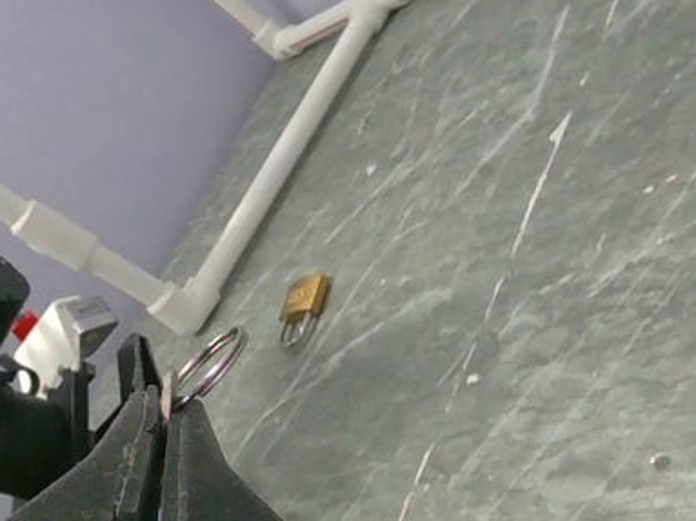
Q: The point at <571, 49> or the point at <464, 449>: which one is nearer the camera?
(a) the point at <571, 49>
(b) the point at <464, 449>
A: (b) the point at <464, 449>
Q: Guess how far the point at <120, 117> is from the lens.
(a) 182.4 cm
(b) 86.6 cm
A: (b) 86.6 cm
Q: camera to the point at <580, 445> distance pls
(a) 140.6 cm
(b) 69.9 cm
(c) 34.8 cm
(d) 17.3 cm
A: (c) 34.8 cm
Q: Given 47 cm, is the point at <695, 432> nearer the camera than that?
(a) Yes
(b) No
A: (a) Yes
Q: What's the camera depth reading for the point at <595, 100>?
(a) 95.7 cm
(b) 24.3 cm
(c) 48.2 cm
A: (c) 48.2 cm
Q: How far is the point at <571, 49> away from the point at <562, 474>?
(a) 46.0 cm
(b) 18.9 cm
(c) 29.5 cm
A: (c) 29.5 cm
Q: Estimate the distance from the camera to the point at <562, 474>.
(a) 34.4 cm
(b) 64.4 cm
(c) 120.7 cm
A: (a) 34.4 cm
